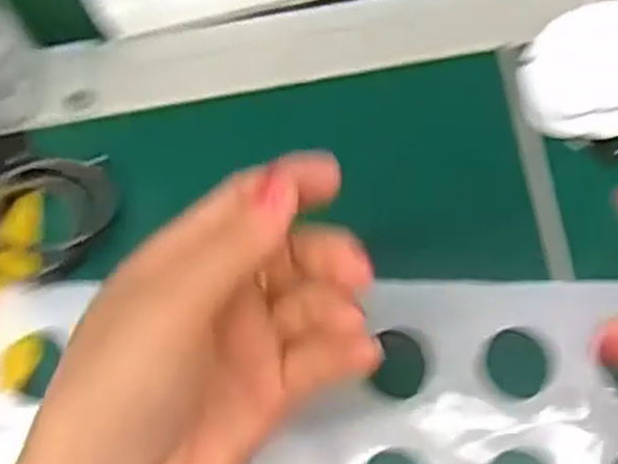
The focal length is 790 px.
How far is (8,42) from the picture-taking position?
366 millimetres

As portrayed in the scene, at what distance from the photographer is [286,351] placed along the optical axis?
259 millimetres

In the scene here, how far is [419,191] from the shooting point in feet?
1.157

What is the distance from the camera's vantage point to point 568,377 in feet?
0.925

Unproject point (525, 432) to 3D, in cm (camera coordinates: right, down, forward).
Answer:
(8.1, 7.5, 28.1)

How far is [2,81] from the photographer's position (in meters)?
0.369

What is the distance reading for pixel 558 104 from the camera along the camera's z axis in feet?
1.071

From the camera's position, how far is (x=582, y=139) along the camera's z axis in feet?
1.060

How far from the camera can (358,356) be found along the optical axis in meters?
0.223

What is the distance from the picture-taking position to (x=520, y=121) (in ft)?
1.096

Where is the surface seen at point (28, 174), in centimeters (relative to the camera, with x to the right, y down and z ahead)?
(-11.1, -2.2, 36.8)

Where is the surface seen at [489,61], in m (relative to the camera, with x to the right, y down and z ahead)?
(0.085, -0.078, 0.359)
